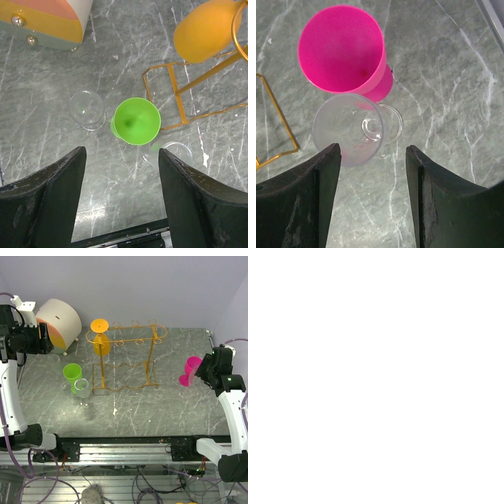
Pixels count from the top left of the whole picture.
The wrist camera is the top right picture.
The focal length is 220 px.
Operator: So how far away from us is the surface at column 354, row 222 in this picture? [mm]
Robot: 373 millimeters
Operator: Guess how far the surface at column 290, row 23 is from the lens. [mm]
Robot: 382 millimeters
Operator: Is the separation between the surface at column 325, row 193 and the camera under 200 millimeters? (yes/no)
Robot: yes
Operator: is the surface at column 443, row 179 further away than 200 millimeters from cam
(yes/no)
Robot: no
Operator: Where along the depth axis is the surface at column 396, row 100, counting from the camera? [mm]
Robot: 360 millimeters
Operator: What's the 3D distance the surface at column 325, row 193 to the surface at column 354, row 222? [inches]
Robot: 10.9 inches
